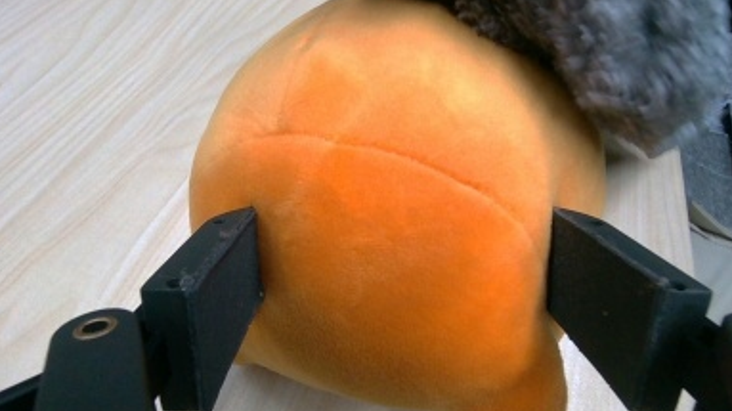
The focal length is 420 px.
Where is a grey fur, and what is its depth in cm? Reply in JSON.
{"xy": [629, 33], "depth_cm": 10.0}
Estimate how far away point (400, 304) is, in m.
0.08
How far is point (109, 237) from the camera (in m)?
0.18
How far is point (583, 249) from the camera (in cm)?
8.0
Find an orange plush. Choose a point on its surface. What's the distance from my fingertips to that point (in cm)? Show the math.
Where the fingertips would meet: pixel (400, 230), depth: about 11.2 cm
Orange plush: pixel (404, 144), depth: about 7.8 cm
Ahead = object depth - fingertip depth = 7.8 - 11.2 = -3.4 cm
Right of the fingertips: about -0.3 cm
Down from the fingertips: about -1.8 cm
Total distance = sqrt(ahead^2 + right^2 + down^2) = sqrt((-3.4)^2 + (-0.3)^2 + (-1.8)^2) = 3.9 cm
